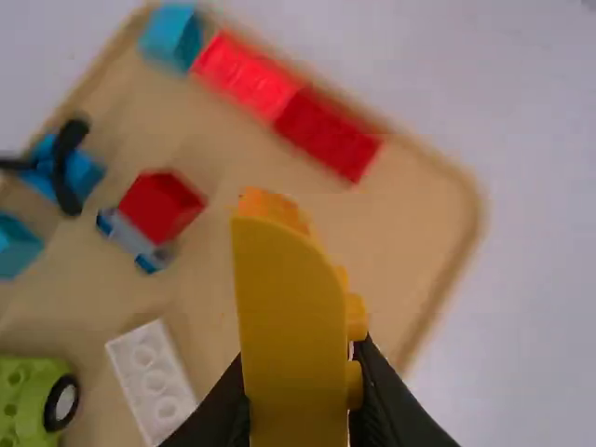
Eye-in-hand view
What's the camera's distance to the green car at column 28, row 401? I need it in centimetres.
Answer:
Its depth is about 18.3 cm.
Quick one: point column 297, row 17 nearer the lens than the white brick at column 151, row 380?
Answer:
nope
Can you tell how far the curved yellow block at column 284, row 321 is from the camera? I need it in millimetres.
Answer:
Depth: 67 mm.
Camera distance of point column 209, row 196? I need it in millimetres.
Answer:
It's 230 mm away.
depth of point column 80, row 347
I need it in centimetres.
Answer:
The depth is 21.5 cm.
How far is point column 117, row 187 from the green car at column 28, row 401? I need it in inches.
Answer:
That's roughly 4.9 in.
